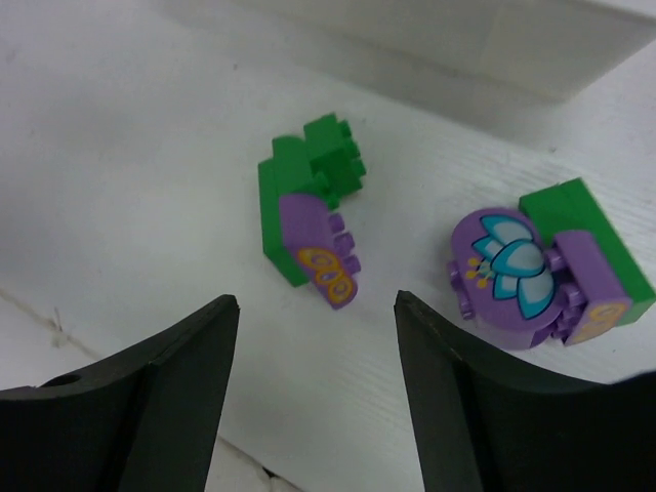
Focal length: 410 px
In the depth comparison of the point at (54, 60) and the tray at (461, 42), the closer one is the tray at (461, 42).
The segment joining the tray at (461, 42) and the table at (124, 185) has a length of 22.5 centimeters.
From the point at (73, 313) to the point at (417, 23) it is 28.1 centimeters.
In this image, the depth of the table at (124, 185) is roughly 27.3 centimeters.
